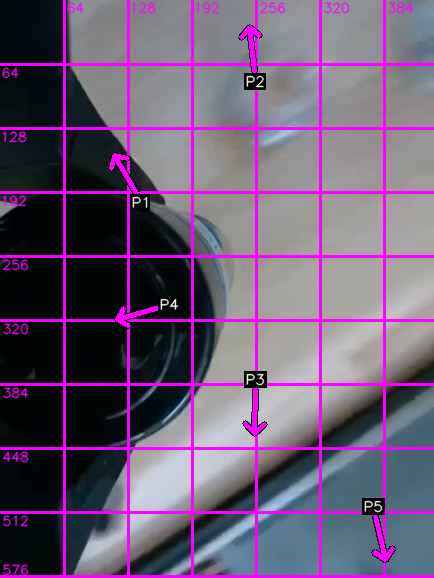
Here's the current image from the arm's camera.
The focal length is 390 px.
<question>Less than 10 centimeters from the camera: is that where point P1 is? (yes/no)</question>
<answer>yes</answer>
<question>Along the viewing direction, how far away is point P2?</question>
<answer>32.4 centimeters</answer>
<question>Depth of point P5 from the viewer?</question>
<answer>141.5 centimeters</answer>
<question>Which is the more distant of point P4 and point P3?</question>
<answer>point P3</answer>
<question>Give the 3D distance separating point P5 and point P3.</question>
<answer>138.9 centimeters</answer>
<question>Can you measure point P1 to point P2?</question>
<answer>32.8 centimeters</answer>
